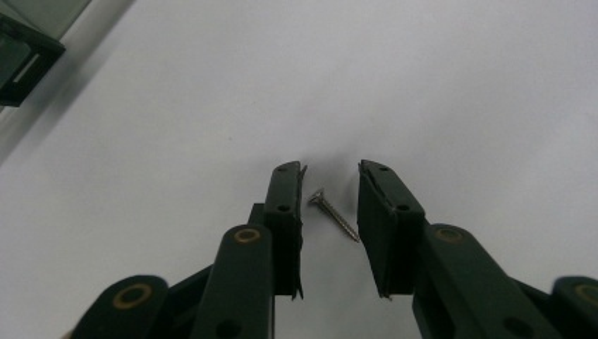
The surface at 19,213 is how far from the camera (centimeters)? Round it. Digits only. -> 11
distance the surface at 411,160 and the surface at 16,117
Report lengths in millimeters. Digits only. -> 147
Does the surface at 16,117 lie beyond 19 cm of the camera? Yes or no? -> No
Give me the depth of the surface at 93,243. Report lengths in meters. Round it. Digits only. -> 0.11
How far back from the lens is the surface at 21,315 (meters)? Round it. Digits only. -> 0.12
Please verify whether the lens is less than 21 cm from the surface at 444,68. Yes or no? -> Yes
